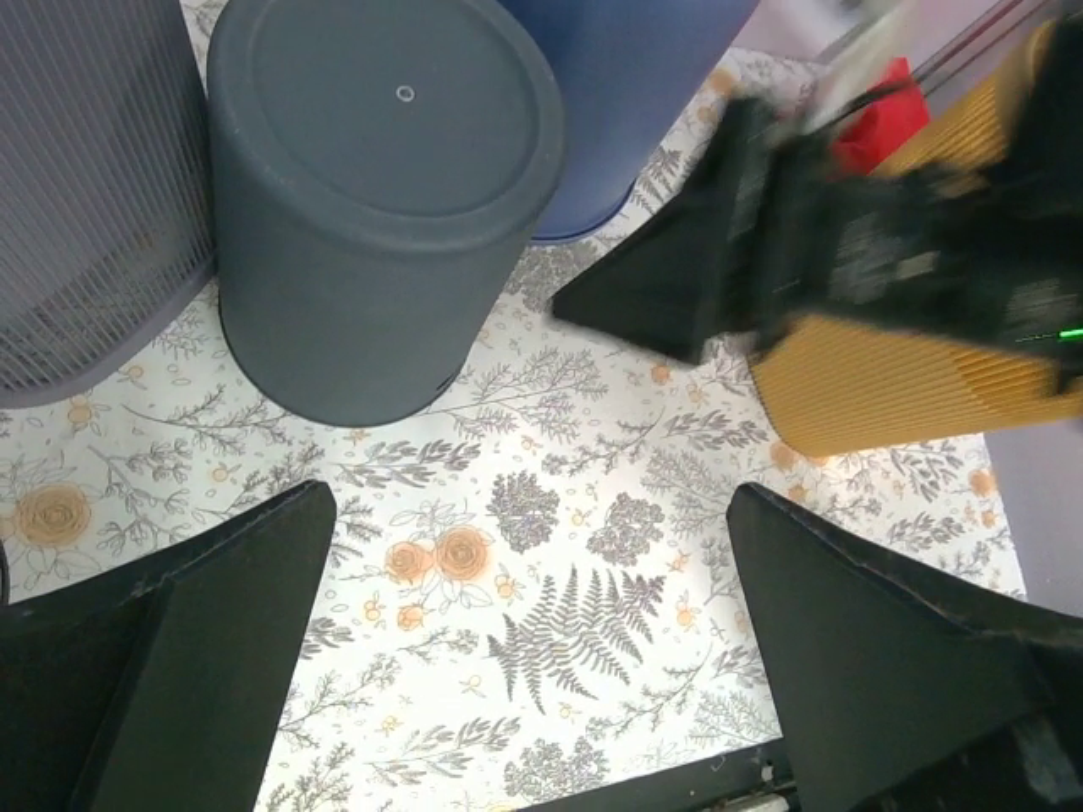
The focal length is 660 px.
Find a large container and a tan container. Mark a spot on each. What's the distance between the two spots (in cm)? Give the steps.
Large container: at (390, 131), depth ≈ 27.7 cm
Tan container: at (843, 388), depth ≈ 53.3 cm
Difference across the image ≈ 32.3 cm
Depth difference = 53.3 - 27.7 = 25.6 cm
Straight-line distance = √(difference across the image² + depth difference²) = √(32.3² + 25.6²) = 41.2 cm
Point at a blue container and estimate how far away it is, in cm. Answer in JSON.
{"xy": [630, 60], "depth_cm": 39.8}
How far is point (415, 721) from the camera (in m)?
0.451
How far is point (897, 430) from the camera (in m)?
0.518
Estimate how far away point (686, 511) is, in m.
0.567
